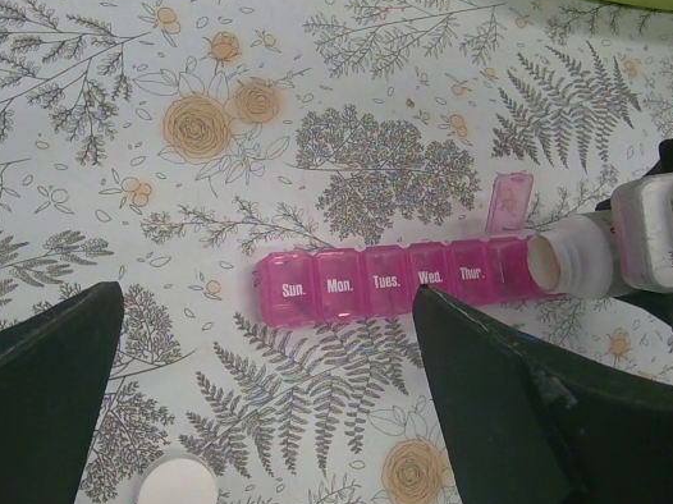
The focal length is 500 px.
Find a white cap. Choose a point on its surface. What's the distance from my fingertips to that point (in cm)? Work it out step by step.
Where the fingertips would meet: at (268, 297), depth: about 14.9 cm
White cap: at (178, 490), depth: about 24.5 cm
Forward = object depth - fingertip depth = 24.5 - 14.9 = 9.6 cm
Right of the fingertips: about -4.5 cm
Down from the fingertips: about 10.7 cm
Straight-line distance = sqrt(forward^2 + right^2 + down^2) = sqrt(9.6^2 + (-4.5)^2 + 10.7^2) = 15.1 cm
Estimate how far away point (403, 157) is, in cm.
32.5
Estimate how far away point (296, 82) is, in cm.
31.4
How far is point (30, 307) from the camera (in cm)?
25.0
